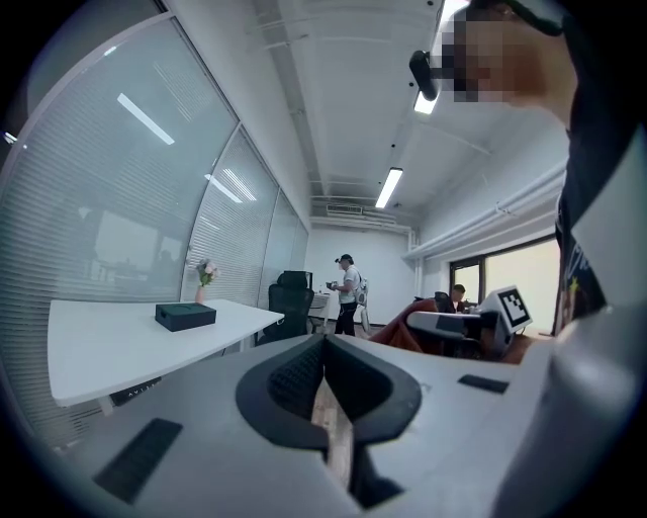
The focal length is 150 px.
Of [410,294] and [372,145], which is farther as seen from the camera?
[410,294]

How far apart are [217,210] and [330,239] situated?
3.699 m

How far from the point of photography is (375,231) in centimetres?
459.5

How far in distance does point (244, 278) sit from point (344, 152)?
9.702 feet

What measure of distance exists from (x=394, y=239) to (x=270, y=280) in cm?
387.6

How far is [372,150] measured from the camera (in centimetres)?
253.8

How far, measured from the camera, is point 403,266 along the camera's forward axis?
431.3 centimetres

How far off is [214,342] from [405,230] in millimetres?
4701

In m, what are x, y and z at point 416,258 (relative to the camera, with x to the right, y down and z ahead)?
(2.696, 0.012, 4.121)

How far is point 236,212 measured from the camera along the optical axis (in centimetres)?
134.0

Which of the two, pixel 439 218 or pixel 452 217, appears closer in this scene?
pixel 452 217

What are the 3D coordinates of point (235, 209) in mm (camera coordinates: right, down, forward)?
(-867, -466, 1314)

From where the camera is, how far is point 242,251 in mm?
1512

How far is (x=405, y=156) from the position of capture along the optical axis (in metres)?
2.191

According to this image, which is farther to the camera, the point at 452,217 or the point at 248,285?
the point at 452,217

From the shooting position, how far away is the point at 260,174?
5.396 feet

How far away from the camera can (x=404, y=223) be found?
4.264m
